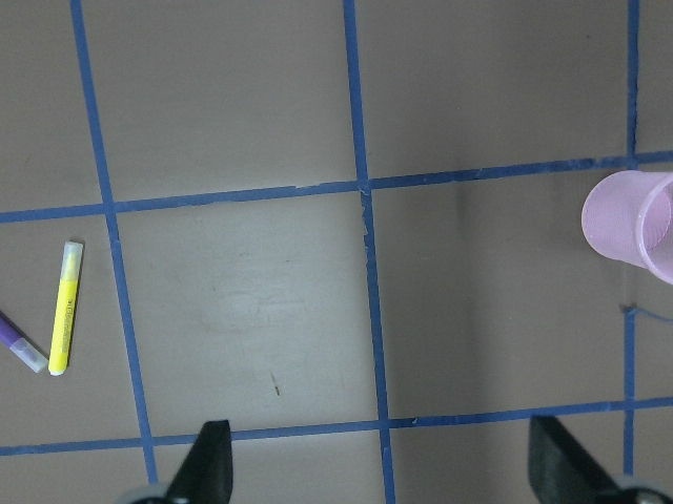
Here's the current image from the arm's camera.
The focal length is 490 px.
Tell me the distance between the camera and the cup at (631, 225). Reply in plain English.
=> 14.1 inches or so.
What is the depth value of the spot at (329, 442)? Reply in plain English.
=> Approximately 19.3 inches.
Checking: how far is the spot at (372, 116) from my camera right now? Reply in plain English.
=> 17.3 inches, roughly.
